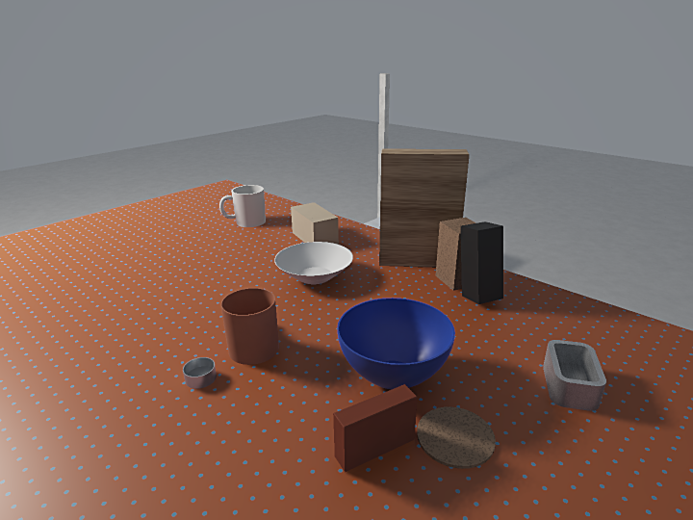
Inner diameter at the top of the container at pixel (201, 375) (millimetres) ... 40
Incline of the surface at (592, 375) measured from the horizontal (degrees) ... 88
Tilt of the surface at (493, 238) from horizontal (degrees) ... 79
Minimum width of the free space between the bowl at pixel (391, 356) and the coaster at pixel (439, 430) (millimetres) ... 35
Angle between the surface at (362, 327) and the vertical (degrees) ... 27
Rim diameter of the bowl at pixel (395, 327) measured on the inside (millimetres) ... 147
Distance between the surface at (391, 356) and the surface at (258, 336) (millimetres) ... 190
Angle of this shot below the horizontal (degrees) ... 26
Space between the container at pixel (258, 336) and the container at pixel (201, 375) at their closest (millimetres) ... 31
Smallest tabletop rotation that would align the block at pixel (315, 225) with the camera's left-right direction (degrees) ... 60
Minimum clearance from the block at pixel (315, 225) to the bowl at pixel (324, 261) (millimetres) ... 48
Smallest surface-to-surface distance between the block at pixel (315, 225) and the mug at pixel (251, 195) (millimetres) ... 95
